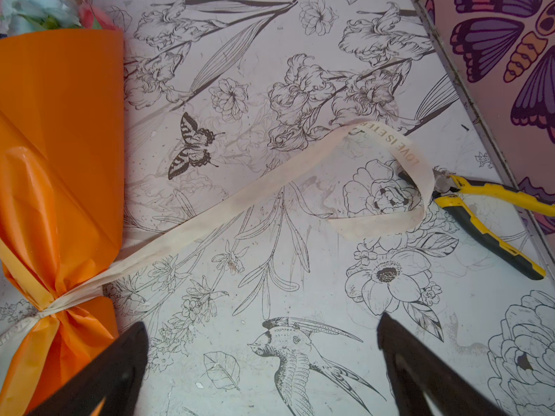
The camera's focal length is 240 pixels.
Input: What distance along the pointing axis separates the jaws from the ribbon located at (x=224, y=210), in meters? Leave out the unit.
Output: 0.200
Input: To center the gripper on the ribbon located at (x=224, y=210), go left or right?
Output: left
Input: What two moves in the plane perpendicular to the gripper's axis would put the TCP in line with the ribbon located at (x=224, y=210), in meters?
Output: 0.046 left, 0.058 down
